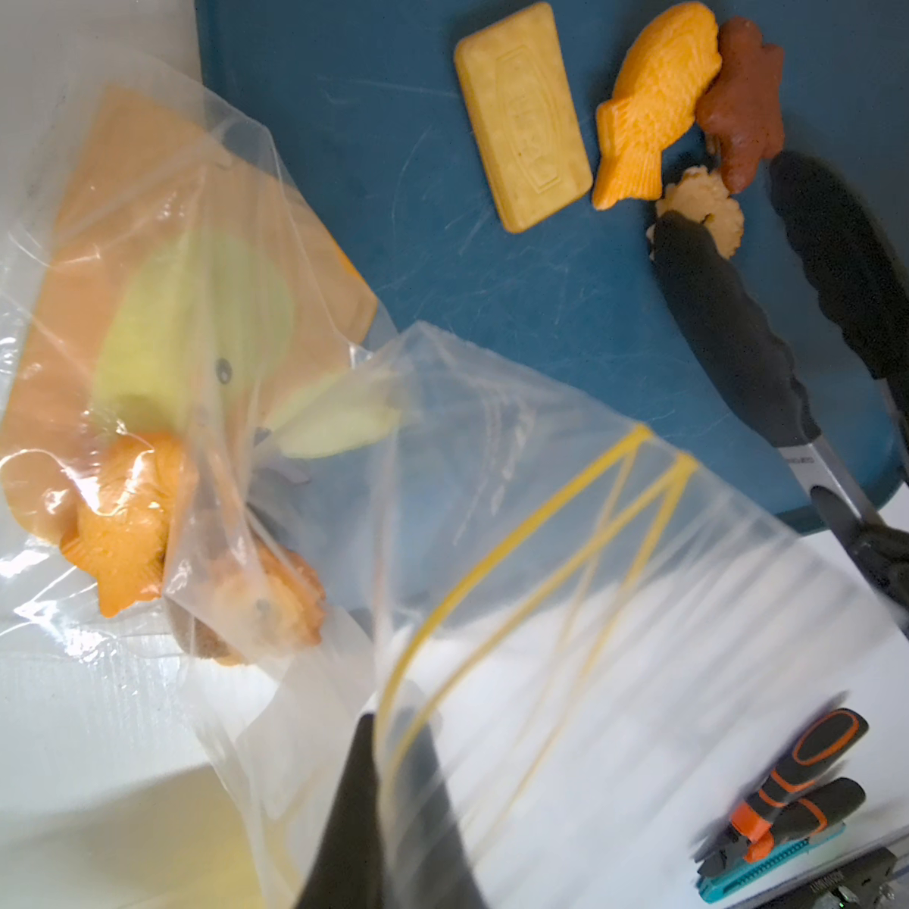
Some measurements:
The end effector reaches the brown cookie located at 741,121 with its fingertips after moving 12.8 centimetres right, 10.6 centimetres up and 15.6 centimetres forward.
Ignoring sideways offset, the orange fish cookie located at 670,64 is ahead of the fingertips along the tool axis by 15.0 centimetres.
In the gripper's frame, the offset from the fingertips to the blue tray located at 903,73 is 22.7 centimetres right, 12.7 centimetres up and 21.0 centimetres forward.
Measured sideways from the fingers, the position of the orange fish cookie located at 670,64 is 9.6 centimetres right.
